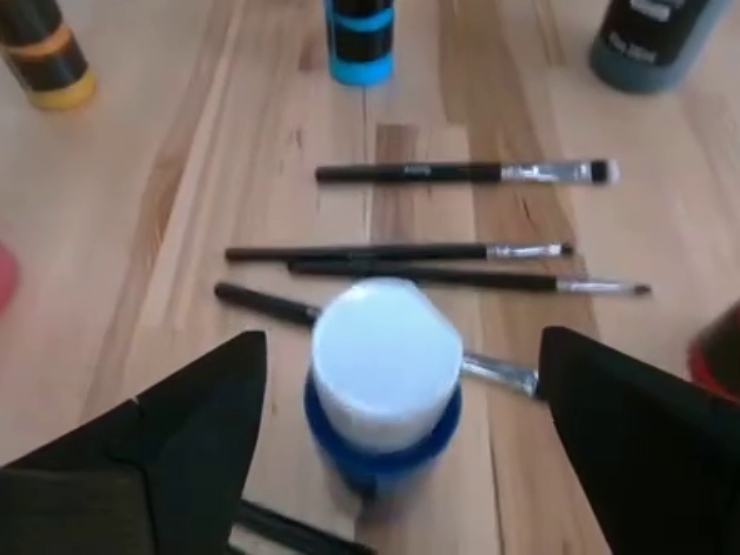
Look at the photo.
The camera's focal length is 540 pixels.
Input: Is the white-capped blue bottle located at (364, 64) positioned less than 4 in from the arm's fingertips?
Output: no
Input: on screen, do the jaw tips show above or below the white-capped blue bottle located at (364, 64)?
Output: below
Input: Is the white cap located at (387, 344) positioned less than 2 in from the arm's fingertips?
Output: yes
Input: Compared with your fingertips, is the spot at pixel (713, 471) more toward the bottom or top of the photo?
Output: bottom
